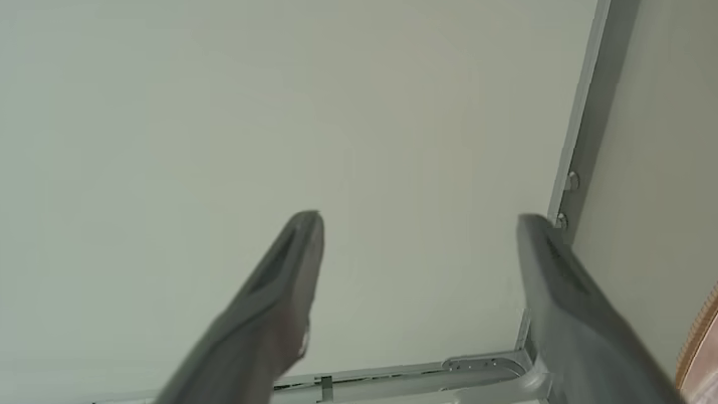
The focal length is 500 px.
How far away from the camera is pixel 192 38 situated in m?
0.642

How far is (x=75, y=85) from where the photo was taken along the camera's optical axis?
65.8cm

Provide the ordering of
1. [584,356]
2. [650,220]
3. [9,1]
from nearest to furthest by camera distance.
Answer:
[584,356], [9,1], [650,220]

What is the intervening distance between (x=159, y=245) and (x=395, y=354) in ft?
1.602

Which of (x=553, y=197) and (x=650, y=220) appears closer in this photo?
(x=650, y=220)

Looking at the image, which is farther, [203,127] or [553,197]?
[553,197]

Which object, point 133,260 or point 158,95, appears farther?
point 133,260

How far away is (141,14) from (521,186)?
1.990 feet

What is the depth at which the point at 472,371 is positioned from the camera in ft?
3.247

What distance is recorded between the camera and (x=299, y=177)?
76.2cm

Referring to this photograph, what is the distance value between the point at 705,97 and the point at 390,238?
19.68 inches

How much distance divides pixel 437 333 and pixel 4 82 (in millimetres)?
796

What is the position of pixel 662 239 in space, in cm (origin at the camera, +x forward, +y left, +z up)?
(66.2, -42.8, -5.4)

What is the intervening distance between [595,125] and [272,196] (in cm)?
55.5

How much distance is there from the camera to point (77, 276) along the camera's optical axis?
0.814m

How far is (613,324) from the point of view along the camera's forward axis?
2.96 inches

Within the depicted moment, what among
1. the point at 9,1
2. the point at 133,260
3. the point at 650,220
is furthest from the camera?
the point at 133,260

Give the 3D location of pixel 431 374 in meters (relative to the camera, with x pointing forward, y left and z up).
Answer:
(0.994, -0.147, -0.347)

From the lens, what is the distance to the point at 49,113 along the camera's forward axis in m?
0.673

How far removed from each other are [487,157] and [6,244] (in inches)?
29.12

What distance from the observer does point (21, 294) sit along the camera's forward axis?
82.2 cm

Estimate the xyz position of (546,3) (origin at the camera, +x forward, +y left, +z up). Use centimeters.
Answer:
(65.1, -25.9, 27.4)

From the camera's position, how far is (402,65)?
2.242ft
